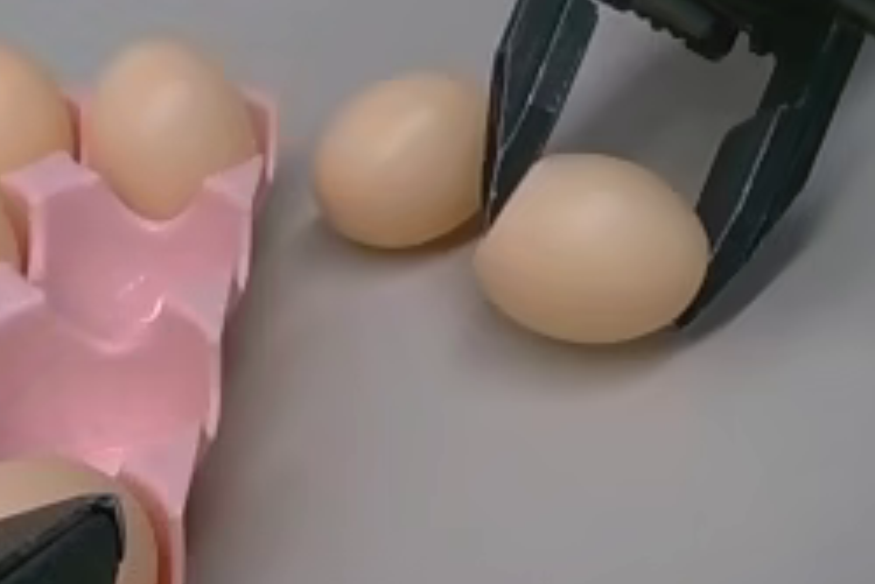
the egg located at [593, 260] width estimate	42 mm
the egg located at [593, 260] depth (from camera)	276 mm
